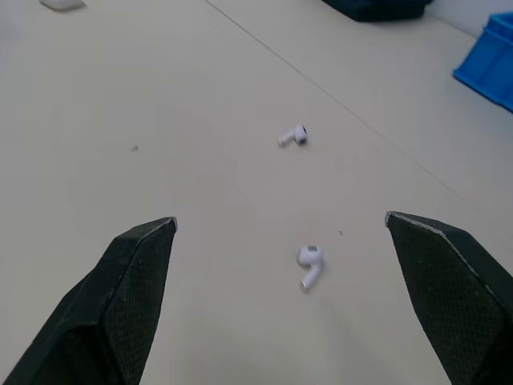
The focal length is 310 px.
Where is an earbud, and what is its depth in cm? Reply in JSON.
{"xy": [298, 134], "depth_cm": 29.6}
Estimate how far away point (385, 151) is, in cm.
31.4
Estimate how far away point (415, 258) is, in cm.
8.5
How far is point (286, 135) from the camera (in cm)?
30.0
